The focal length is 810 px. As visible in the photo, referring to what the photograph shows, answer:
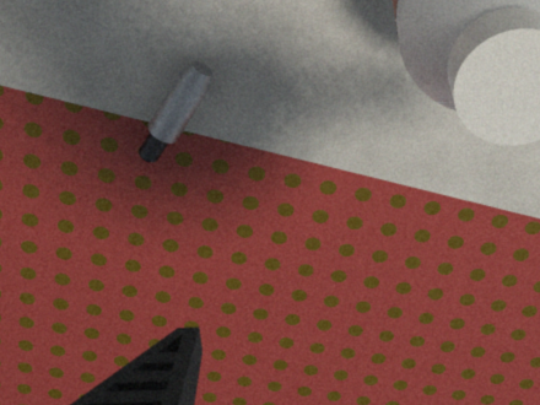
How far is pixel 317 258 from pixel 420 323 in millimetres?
62

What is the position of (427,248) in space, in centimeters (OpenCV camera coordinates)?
(7.0, 2.0, 35.5)

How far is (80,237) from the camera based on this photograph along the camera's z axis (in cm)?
36.5

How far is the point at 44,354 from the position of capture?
0.407 metres

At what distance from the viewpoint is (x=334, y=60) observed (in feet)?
1.010

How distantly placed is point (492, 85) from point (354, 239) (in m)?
0.178

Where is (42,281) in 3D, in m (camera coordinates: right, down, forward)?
(-0.103, 0.036, 0.381)

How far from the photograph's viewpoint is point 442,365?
394 millimetres

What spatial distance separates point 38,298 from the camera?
0.387 metres

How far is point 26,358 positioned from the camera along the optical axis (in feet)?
1.345

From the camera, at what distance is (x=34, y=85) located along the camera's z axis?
0.324 meters

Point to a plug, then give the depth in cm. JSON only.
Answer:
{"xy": [176, 109], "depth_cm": 31.1}

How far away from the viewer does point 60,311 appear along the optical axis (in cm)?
39.1

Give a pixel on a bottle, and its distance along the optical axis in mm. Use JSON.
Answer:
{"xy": [487, 10], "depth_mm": 189}
